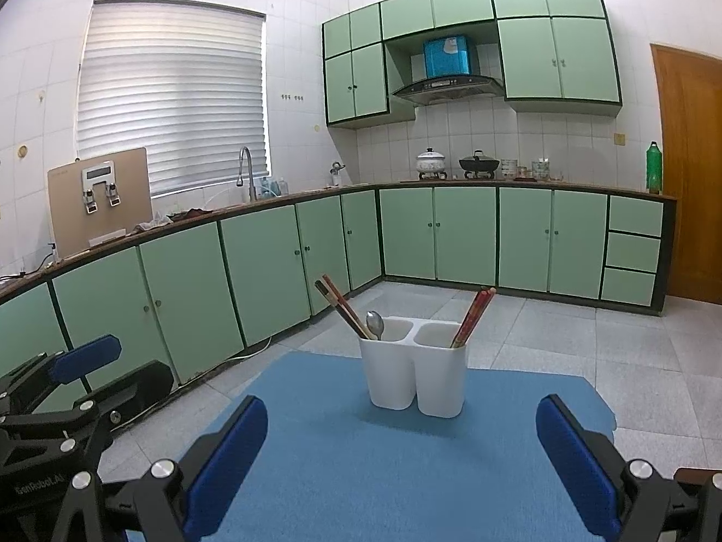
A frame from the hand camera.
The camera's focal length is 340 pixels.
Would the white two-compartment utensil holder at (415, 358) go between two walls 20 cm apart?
yep
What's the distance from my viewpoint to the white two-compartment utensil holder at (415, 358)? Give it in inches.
I'd estimate 17.0 in.
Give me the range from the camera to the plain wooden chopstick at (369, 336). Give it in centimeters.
Looks like 45.4 cm.
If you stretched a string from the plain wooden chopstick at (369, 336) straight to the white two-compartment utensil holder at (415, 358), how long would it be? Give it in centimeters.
Roughly 7.1 cm in a straight line.
